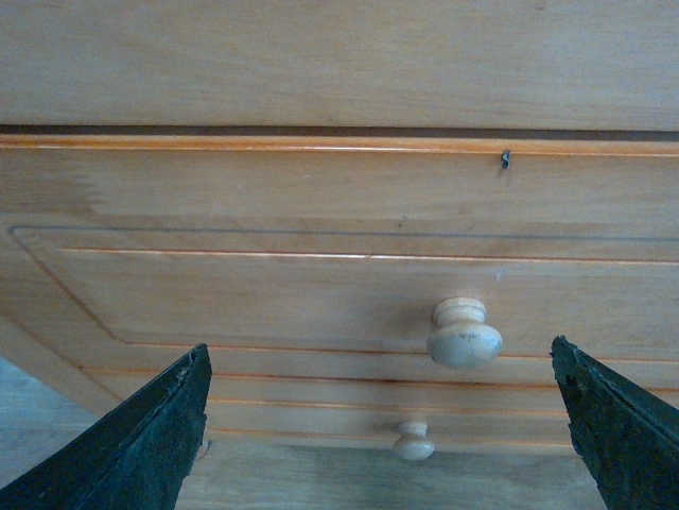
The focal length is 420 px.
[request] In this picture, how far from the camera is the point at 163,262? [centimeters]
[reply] 13.2 centimeters.
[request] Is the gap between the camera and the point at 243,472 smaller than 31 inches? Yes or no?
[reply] Yes.
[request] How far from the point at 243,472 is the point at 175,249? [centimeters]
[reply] 36.9 centimeters.
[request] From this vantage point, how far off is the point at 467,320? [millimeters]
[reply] 134 millimeters.
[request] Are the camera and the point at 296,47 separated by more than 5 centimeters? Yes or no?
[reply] Yes.
